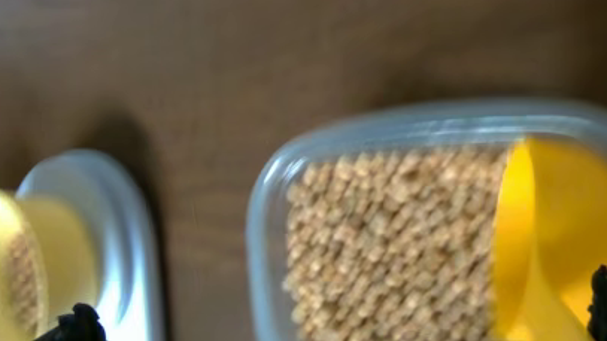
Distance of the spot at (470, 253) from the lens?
18.4 cm
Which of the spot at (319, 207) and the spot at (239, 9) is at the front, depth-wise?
The spot at (319, 207)
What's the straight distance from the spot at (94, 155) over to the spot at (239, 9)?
16.2 cm
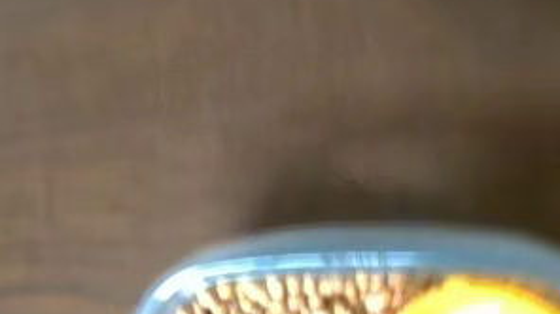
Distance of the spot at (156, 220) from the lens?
28.7 cm
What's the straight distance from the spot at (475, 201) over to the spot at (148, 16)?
17.3 cm
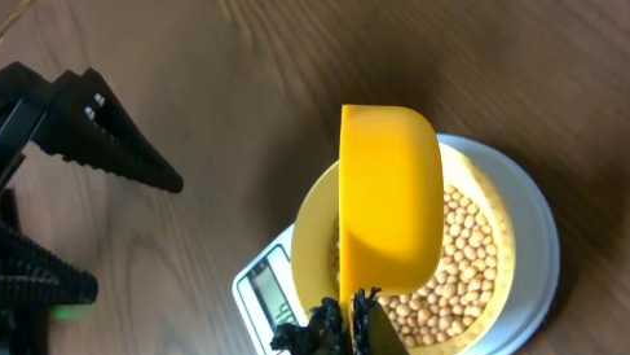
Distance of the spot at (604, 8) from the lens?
27.4 cm
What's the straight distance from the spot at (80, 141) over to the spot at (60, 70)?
52.2 cm
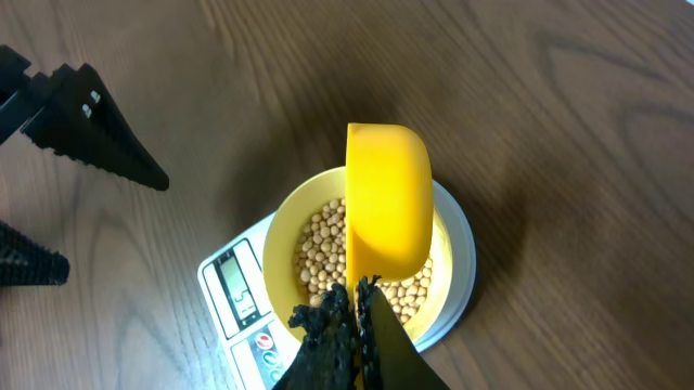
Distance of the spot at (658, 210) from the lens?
25.3 cm
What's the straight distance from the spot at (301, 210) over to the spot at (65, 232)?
31.8 cm
